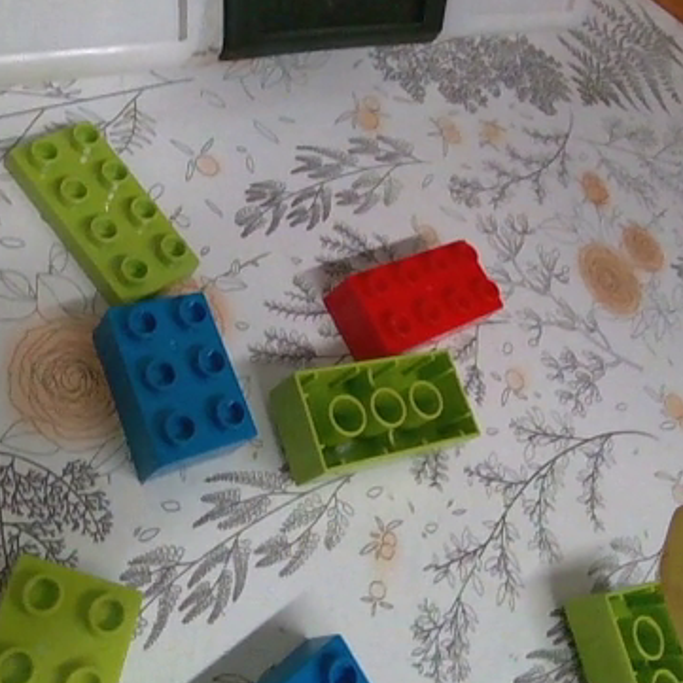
In the real world, how wide is the red lego at (x=394, y=307), in inches? Number only.
1.2

Estimate the green lego at (x=125, y=243)'s real width, not how big it looks in the image. Measure in inches. Number only.
1.3

Before I do anything, I need to know how wide the small blue brick at (x=163, y=354) is. Measure in inches. Number only.
1.4

When you look at this photo, can you tell me which of the two, the lime brick at (x=53, y=653) or the small blue brick at (x=163, y=354), is positioned farther away from the camera that took it?
small blue brick

The green lego at (x=125, y=243) — real length, in inches? Number only.
2.5

